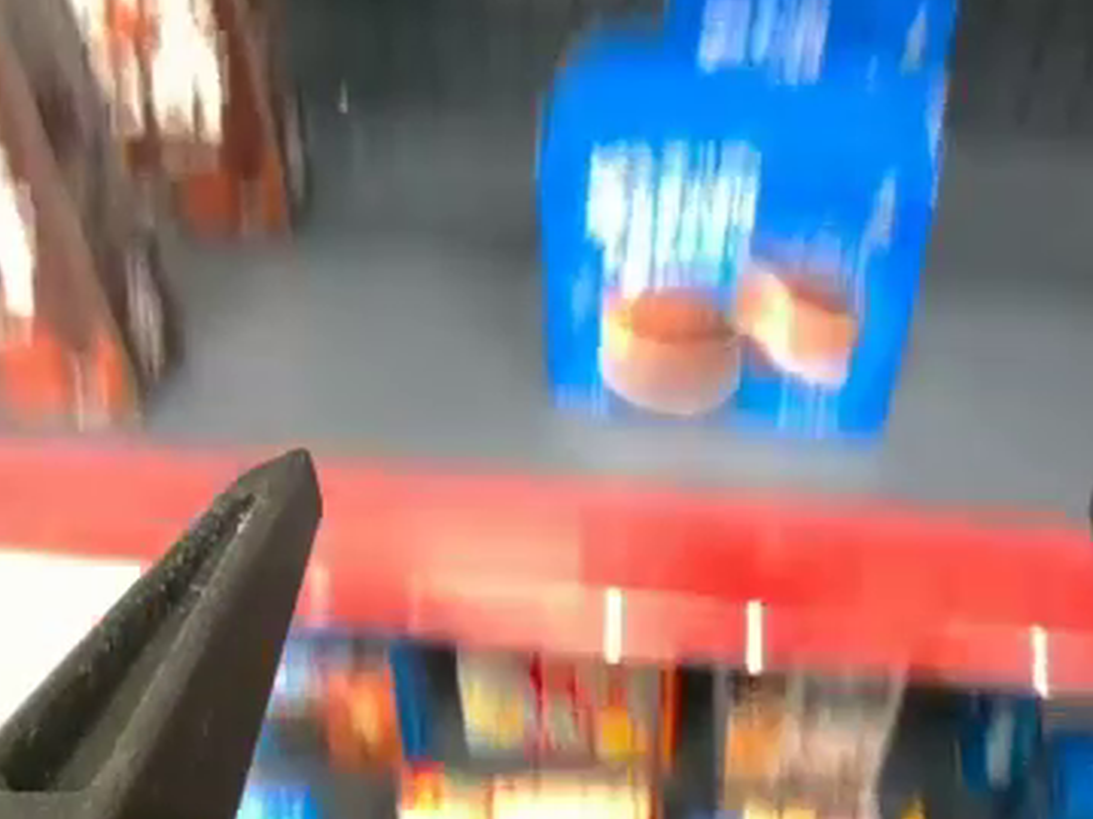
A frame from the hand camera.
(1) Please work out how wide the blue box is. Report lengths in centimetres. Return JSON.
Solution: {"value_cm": 10.7}
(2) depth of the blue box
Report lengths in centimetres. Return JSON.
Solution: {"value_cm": 27.3}
